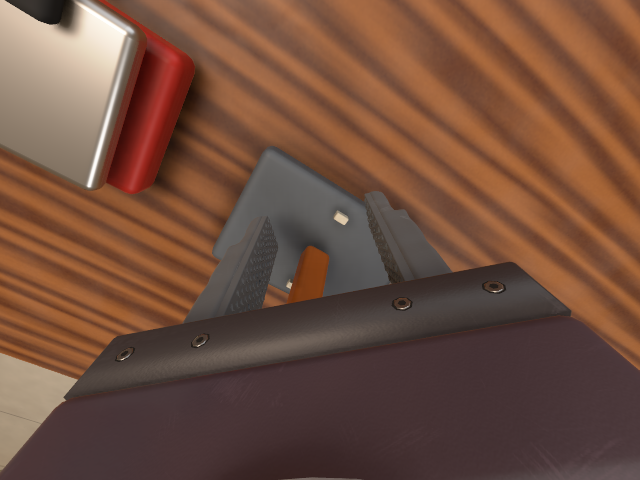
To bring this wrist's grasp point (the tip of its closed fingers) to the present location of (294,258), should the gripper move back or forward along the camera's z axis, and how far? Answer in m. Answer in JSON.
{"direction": "forward", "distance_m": 0.044}

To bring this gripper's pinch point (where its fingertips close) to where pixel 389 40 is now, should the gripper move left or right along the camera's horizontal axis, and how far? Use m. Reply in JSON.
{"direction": "right", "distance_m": 0.044}

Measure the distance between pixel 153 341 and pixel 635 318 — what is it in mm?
412

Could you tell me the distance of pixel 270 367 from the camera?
5.9 centimetres

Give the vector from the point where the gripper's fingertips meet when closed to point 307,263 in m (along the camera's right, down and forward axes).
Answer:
(-0.008, 0.028, 0.015)

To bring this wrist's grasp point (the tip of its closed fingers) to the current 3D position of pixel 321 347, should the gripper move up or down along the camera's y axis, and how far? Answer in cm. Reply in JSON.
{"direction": "down", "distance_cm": 3.5}

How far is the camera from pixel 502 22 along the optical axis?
0.586 feet

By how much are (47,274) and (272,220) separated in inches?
8.77

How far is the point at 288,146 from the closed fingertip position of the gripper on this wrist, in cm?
6.7

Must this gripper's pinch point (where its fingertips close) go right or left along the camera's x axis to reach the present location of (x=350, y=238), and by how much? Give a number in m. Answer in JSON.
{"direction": "right", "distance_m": 0.024}

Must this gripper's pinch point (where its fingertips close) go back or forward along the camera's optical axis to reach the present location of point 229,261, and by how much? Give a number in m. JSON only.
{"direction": "back", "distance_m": 0.052}

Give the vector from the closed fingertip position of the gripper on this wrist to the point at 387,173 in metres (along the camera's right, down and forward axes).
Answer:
(0.052, -0.039, 0.035)

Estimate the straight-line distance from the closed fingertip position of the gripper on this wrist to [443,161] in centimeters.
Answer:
10.9

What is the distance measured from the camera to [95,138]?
163 millimetres

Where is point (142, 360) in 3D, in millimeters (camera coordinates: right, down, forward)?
(-43, 30, 71)

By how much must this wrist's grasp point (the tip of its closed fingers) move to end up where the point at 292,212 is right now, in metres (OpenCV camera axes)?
(-0.020, -0.008, 0.026)

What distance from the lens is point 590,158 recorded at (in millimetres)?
215

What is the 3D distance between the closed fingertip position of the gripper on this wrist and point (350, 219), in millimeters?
37

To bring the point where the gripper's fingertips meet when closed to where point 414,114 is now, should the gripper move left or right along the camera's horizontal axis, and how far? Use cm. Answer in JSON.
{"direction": "right", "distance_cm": 6.6}

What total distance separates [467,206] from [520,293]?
0.190m
